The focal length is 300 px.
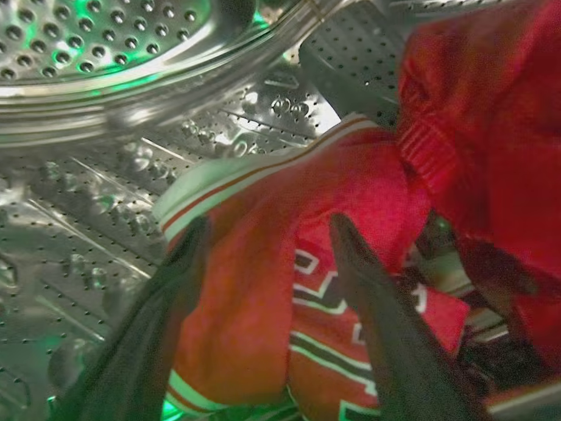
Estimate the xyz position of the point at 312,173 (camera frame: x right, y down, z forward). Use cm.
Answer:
(1.5, -1.8, 14.3)

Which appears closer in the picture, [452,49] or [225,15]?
[452,49]

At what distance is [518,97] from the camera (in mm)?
99

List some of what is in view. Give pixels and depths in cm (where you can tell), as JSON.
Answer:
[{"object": "shiny perforated steel drum", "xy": [42, 208]}, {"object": "plain red soft garment", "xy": [547, 147], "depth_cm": 9.0}]

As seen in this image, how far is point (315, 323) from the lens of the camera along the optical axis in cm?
12.7

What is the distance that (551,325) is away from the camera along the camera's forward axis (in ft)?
0.322

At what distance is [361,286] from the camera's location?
0.257ft

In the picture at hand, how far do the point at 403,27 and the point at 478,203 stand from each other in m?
0.196

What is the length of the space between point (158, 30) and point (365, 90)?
0.181 m

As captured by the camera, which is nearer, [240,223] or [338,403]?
[338,403]

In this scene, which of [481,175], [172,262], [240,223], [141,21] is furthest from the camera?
[141,21]

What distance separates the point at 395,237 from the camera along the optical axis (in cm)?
13.4

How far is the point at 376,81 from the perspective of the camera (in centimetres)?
23.8

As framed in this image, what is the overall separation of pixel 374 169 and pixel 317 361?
86 mm

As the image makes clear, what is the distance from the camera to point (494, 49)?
10.6 cm

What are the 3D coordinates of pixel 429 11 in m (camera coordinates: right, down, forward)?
(0.120, -0.161, 0.237)

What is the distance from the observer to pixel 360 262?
8.3 cm

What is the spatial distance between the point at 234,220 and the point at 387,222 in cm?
7.3
